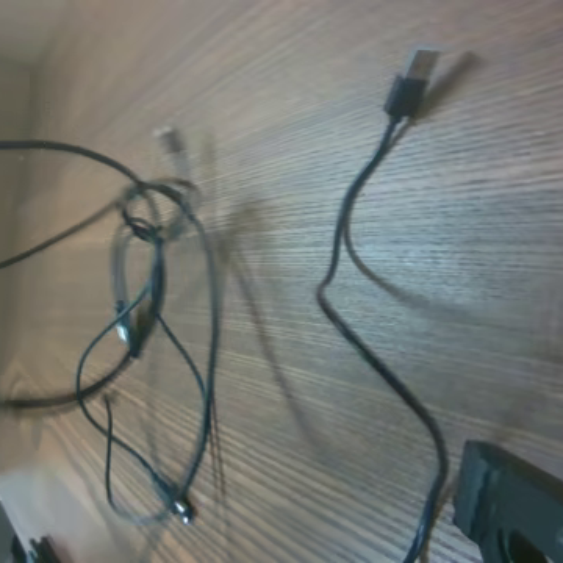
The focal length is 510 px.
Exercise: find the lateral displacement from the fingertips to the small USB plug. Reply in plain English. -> Probably 3.1 in to the right.
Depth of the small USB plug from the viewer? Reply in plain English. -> It's about 8.6 in away.
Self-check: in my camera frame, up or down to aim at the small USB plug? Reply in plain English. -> Shift up, then it points at the small USB plug.
